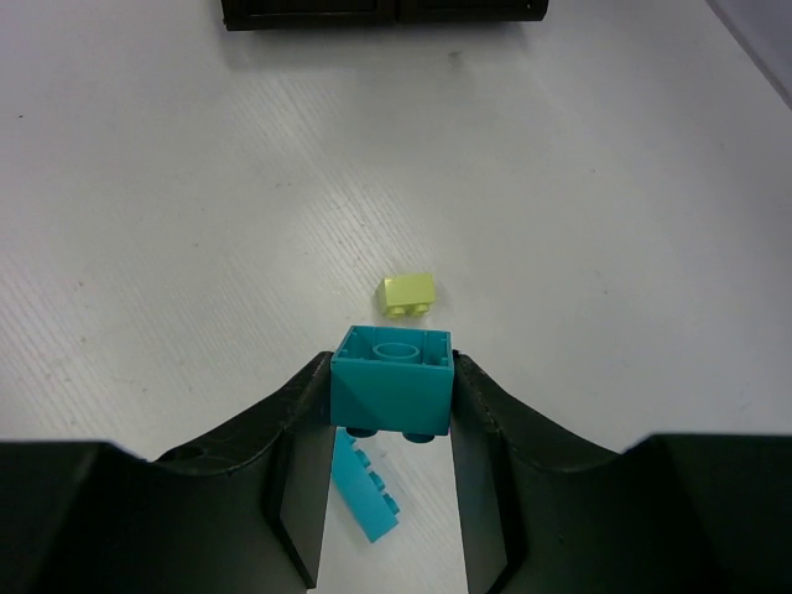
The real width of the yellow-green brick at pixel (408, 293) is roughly 4 cm.
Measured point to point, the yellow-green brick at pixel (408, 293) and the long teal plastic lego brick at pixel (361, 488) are 12 cm apart.
